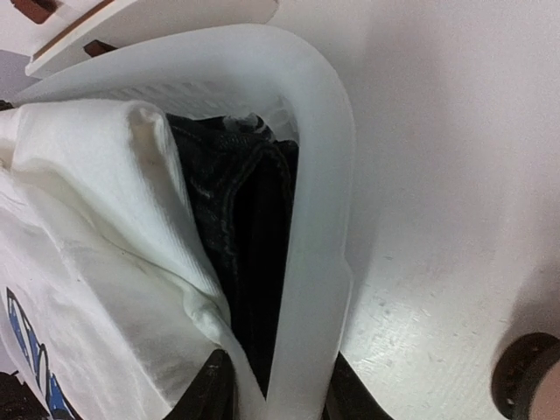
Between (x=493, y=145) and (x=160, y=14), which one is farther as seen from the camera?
(x=160, y=14)

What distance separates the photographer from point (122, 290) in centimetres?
10.9

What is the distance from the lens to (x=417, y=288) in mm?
153

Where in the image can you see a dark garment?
[236,219]

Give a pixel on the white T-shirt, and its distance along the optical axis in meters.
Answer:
[96, 219], 0.114 meters

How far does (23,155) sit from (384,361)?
0.25 meters

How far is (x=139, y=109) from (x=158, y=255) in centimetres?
5.2

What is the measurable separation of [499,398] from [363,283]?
11.1 centimetres

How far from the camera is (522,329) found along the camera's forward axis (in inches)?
4.91

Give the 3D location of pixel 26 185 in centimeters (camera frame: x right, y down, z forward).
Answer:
(-14.5, -1.5, 13.5)

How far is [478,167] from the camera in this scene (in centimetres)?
13.6

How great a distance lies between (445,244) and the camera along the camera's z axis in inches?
5.76

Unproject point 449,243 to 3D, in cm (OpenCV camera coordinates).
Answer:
(9.6, 1.8, 14.5)

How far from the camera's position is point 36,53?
211 mm

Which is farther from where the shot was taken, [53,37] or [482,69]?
[53,37]

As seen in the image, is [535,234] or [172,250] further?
[535,234]

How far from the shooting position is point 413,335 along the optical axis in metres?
0.15

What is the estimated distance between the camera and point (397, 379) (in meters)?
0.16

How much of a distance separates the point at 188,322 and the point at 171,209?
41mm
